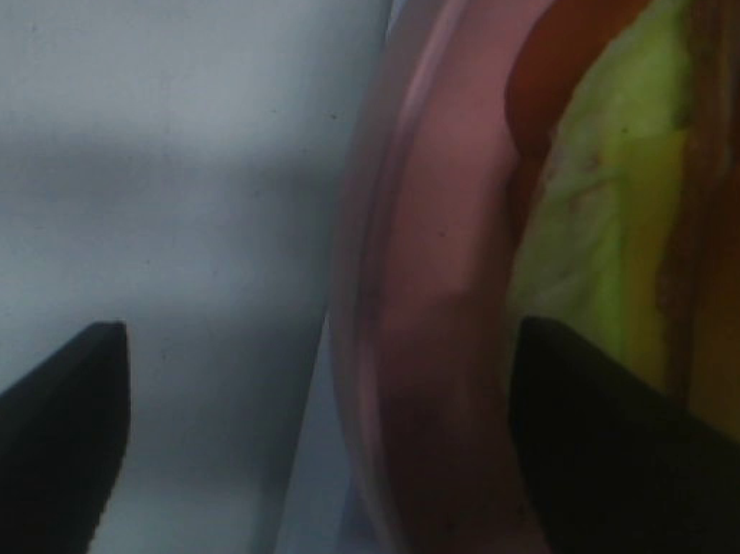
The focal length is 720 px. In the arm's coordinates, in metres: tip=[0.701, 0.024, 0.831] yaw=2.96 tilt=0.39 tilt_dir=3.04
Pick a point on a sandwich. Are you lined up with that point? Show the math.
Sandwich: at (609, 200)
Going straight down, the gripper lands at: (322, 373)
Gap right in the image ~ 0.053 m
Gap up in the image ~ 0.026 m
Image right, in the arm's axes = (cos(yaw), sin(yaw)) = (cos(2.96), sin(2.96)) = (-0.984, 0.181)
Image up, in the arm's axes = (-sin(yaw), cos(yaw)) = (-0.181, -0.984)
Move = gap right * image right + gap up * image up = 0.053 * (-0.984, 0.181) + 0.026 * (-0.181, -0.984) = (-0.057, -0.016) m
New position = tip + move = (0.701, 0.024) + (-0.057, -0.016) = (0.644, 0.008) m
Distance to move = sqrt((-0.057)**2 + (-0.016)**2) = 0.059 m
Lined up (within 0.02 m)? 0.059 >= 0.02, so no
